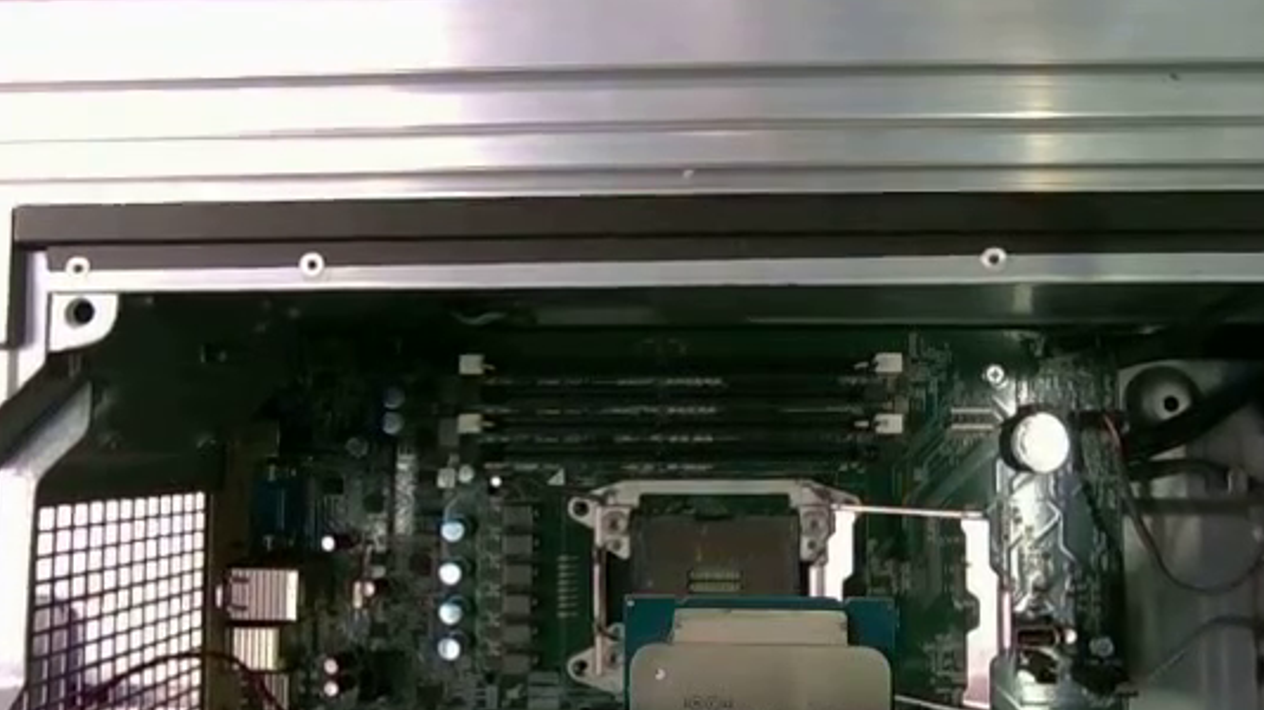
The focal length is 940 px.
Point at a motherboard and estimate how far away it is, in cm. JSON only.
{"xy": [469, 493], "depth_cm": 33.4}
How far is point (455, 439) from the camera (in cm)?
33.4
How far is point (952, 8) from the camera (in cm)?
36.6
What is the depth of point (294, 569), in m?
0.311
